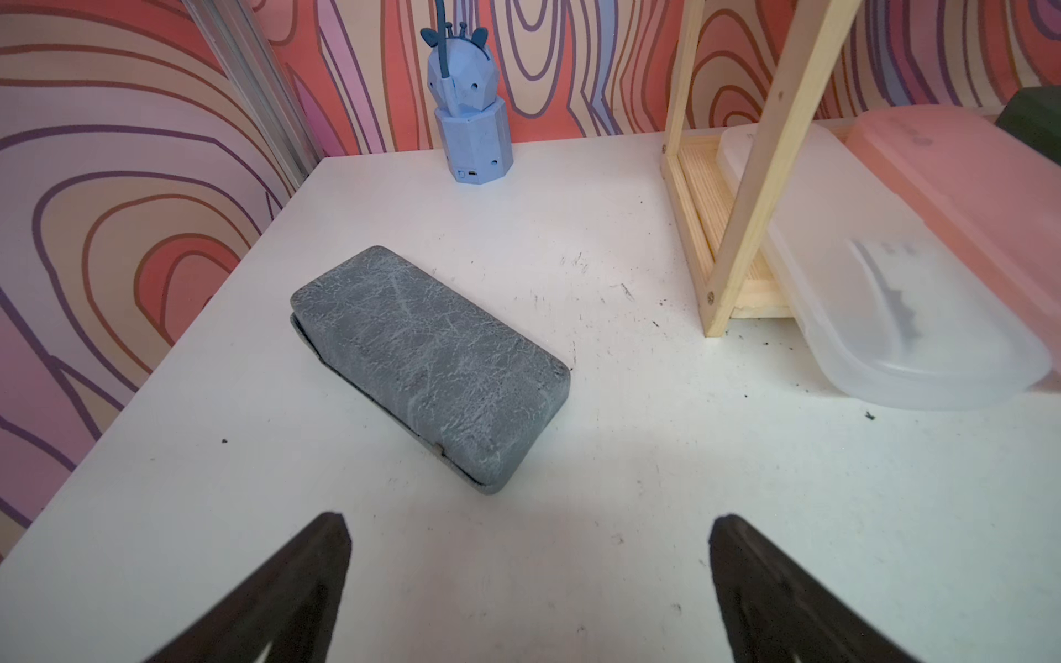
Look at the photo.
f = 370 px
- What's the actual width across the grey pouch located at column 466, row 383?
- 6.9 cm
